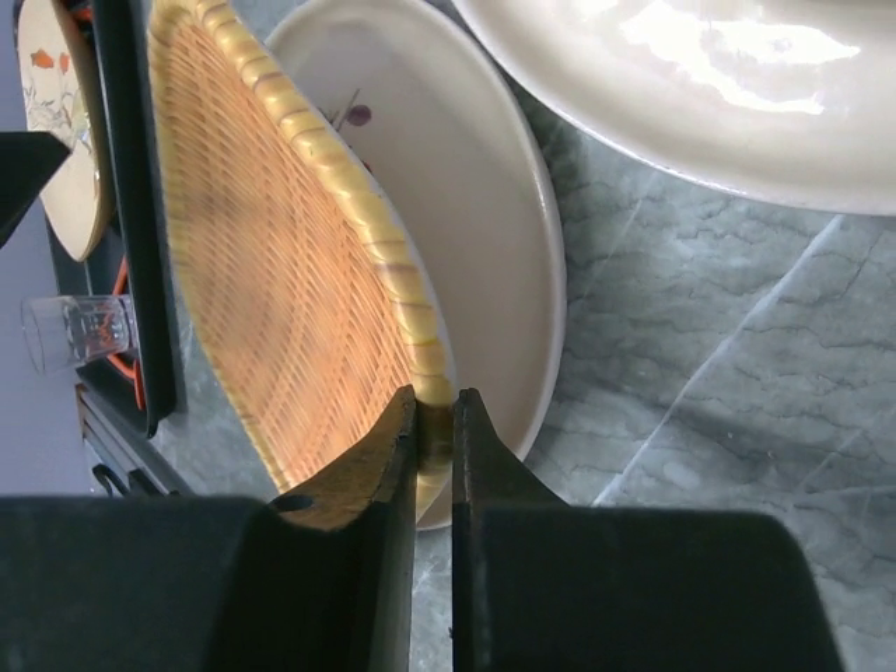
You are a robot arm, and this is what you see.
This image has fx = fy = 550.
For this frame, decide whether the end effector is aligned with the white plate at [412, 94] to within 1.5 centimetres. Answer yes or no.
no
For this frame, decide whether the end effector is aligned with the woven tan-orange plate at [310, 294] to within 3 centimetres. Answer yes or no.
no
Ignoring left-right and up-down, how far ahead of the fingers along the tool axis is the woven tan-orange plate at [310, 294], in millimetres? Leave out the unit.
70
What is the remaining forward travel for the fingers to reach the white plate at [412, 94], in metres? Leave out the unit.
0.100
